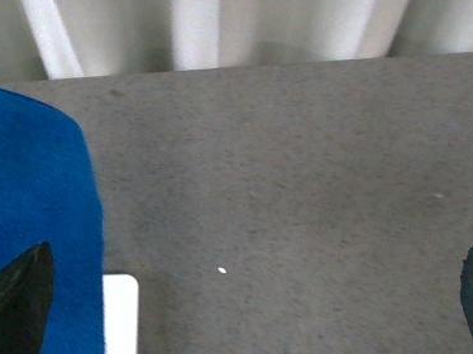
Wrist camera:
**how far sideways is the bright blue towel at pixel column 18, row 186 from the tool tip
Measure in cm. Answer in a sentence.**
The horizontal offset in the image from the tool tip to the bright blue towel at pixel column 18, row 186 is 11.4 cm left.

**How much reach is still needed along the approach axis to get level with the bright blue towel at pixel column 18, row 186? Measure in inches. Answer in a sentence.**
The along-axis distance from the fingertips to the bright blue towel at pixel column 18, row 186 works out to 6.4 in.

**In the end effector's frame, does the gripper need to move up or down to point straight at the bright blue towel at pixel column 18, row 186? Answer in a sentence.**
To aim directly at the bright blue towel at pixel column 18, row 186, the end effector must shift, in its own frame, down.

